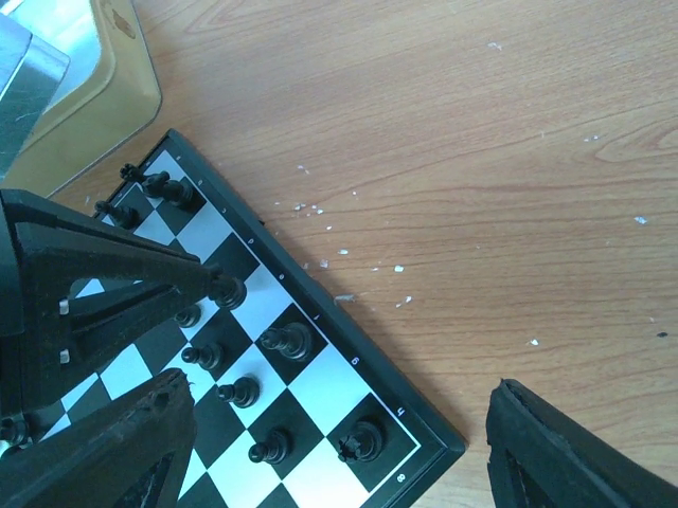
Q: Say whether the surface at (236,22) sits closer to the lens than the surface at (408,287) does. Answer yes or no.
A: no
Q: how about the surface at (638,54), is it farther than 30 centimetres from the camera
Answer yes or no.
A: no
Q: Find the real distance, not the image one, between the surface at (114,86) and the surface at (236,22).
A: 10.8 centimetres
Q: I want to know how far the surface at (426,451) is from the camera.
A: 18.3 centimetres
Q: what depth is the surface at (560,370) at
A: 18.7 centimetres
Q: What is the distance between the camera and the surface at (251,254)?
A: 24.5 centimetres
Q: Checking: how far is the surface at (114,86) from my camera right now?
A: 30.1 centimetres
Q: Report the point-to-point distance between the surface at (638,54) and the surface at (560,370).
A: 16.8 centimetres
